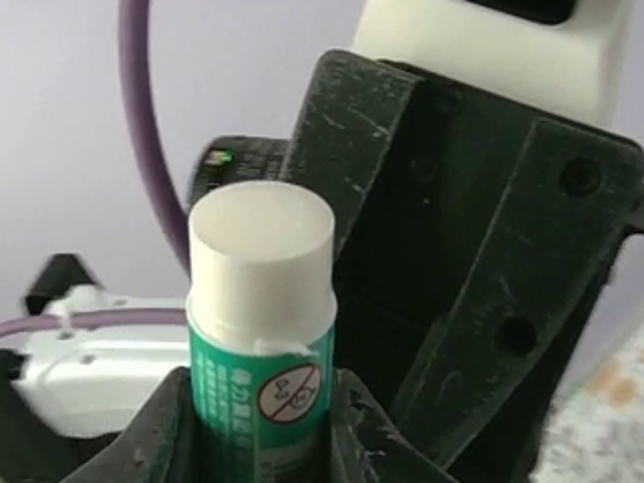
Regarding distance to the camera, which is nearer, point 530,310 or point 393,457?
point 393,457

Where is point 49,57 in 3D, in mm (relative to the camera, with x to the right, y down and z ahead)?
(-233, -157, 735)

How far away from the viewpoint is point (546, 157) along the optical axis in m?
0.174

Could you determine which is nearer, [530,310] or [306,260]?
[306,260]

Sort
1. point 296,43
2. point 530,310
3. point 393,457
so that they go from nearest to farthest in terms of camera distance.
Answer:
point 393,457, point 530,310, point 296,43

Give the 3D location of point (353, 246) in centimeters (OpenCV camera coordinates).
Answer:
(0.7, 0.1, 19.5)

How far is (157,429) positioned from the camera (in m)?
0.108

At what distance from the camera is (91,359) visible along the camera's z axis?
1.264 feet

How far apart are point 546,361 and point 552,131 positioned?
4.9 cm

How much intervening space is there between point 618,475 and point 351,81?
56.9cm

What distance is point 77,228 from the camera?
0.789 meters

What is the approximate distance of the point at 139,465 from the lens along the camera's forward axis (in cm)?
9.5

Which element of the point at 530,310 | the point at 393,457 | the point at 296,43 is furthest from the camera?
the point at 296,43

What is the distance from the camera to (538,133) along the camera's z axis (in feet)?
0.574

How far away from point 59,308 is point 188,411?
1.049ft

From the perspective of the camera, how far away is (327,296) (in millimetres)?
111

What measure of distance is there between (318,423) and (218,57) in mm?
653

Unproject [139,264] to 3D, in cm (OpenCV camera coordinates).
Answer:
(-17.0, 2.2, 80.0)

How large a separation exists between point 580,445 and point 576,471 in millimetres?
26

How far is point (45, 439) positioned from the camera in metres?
0.410

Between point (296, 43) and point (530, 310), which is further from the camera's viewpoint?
point (296, 43)

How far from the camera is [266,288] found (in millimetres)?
103
